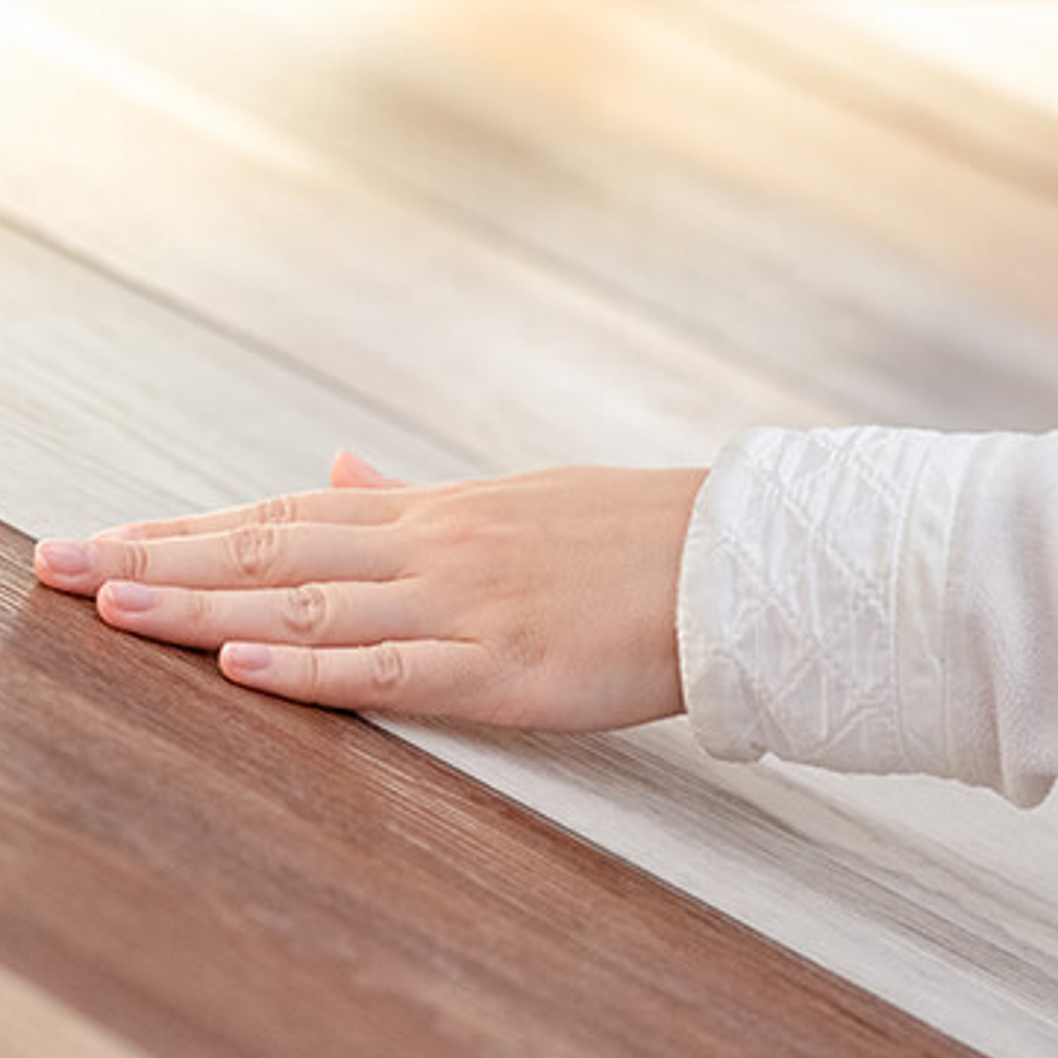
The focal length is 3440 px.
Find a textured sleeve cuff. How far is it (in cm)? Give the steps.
Position in the image: (821, 598)
Opposite edges: (803, 762), (844, 430)
Span in pixels = √((844 − 803)² + (762 − 430)²) = 335 px
Actual span ≈ 9.0 cm
Distance from the camera = focal length × actual span ÷ span in pixels = 3440 × 9.0 ÷ 335 = 92.4 cm
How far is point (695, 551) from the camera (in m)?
0.932
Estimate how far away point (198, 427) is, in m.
1.064
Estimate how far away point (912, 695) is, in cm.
91.4
